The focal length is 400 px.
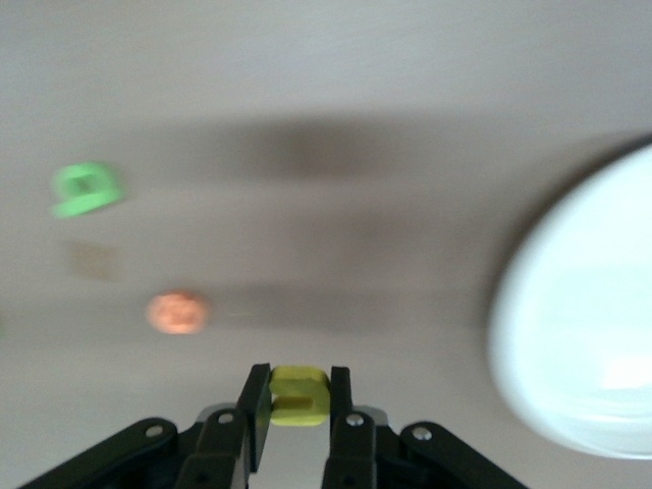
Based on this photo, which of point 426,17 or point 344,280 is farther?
point 344,280

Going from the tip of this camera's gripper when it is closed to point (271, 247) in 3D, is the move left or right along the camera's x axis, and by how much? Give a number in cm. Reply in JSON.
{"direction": "left", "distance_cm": 2.2}

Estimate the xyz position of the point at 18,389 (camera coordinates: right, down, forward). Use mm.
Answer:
(-214, 99, 270)

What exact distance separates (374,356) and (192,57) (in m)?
0.195

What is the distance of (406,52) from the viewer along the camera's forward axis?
0.185 metres

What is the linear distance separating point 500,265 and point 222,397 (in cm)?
19.7

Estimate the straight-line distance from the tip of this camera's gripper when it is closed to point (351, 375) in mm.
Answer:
98

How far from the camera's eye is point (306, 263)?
227 mm

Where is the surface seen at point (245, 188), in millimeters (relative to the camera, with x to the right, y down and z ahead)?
(-45, -31, 212)

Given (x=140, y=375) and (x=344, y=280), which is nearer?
(x=344, y=280)

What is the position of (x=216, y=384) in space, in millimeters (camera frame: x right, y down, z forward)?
(-75, 92, 262)

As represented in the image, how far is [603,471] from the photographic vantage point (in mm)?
277

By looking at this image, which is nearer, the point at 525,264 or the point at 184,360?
the point at 525,264

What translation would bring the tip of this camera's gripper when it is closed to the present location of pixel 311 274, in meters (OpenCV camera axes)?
(0.001, -0.043, 0.066)

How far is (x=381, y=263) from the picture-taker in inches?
8.85

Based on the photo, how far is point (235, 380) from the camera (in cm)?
26.0

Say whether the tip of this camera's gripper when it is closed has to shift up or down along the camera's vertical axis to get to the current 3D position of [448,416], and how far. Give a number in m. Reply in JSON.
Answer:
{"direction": "down", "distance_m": 0.055}

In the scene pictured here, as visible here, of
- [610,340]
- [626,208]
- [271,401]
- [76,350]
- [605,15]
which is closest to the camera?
[271,401]

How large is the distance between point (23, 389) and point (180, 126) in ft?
0.724

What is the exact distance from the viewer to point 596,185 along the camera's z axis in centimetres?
18.3

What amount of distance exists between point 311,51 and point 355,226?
0.090 m

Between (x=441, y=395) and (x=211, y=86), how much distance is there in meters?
0.230

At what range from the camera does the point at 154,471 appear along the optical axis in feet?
0.337

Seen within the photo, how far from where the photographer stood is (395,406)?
26.3 cm

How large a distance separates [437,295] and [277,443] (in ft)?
0.518

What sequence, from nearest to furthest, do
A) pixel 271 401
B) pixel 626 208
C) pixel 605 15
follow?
pixel 271 401 → pixel 605 15 → pixel 626 208

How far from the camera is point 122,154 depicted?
208 mm
